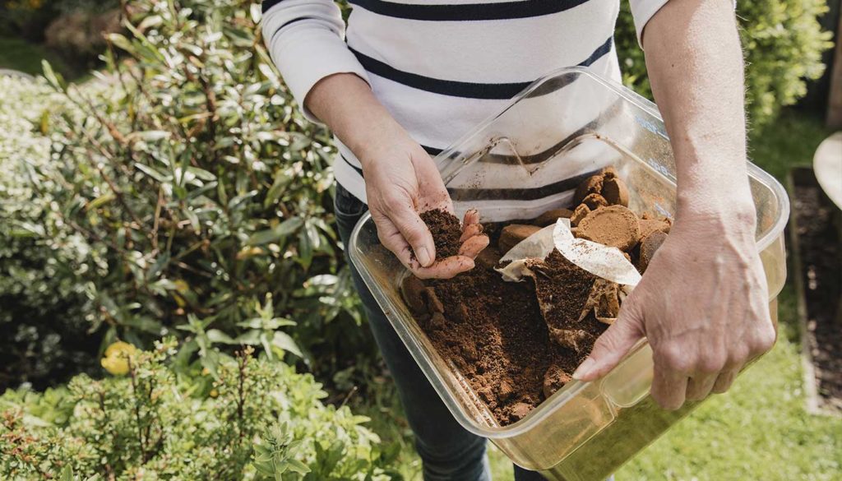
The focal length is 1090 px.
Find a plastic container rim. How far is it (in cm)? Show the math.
Pixel: (569, 386)
Edges: (424, 373), (747, 161)
Apparent size = √((747 - 424)² + (373 - 161)²) = 386 px
Physical size ≈ 32.0 cm
Distance = focal length · physical size / apparent size = 1090 · 32.0 / 386 = 90.4 cm
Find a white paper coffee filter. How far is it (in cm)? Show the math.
Pixel: (594, 255)
Edges: (536, 233), (639, 280)
Apparent size = √((639 - 536)² + (280 - 233)²) = 113 px
Physical size ≈ 9.5 cm
Distance = focal length · physical size / apparent size = 1090 · 9.5 / 113 = 91.6 cm
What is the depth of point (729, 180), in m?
0.830
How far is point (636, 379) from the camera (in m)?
0.841
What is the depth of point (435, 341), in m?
0.968
